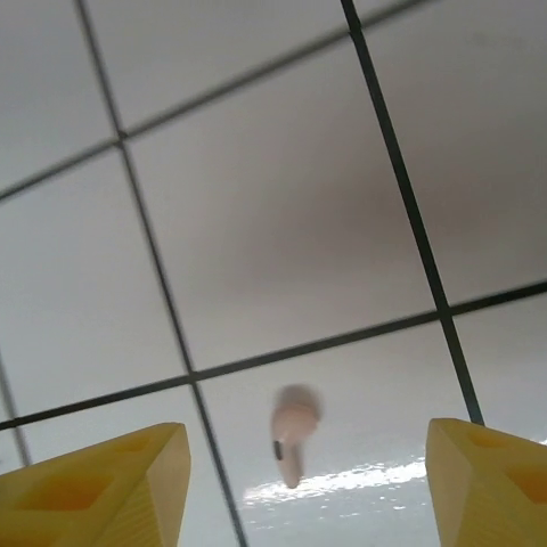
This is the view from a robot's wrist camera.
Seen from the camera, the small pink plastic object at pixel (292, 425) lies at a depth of 0.165 meters.
